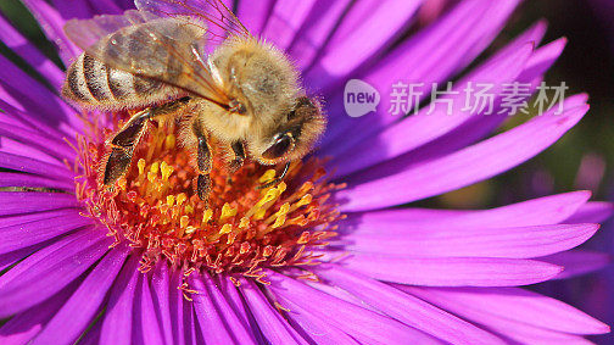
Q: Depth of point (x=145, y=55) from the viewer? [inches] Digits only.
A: 3.1
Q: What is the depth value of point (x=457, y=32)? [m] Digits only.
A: 0.093
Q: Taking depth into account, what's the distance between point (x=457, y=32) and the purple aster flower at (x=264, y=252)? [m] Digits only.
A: 0.017
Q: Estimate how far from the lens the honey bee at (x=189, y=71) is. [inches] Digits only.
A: 3.1
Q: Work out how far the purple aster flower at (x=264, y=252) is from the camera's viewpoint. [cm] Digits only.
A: 8.8
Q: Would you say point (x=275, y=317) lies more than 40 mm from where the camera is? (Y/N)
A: Y
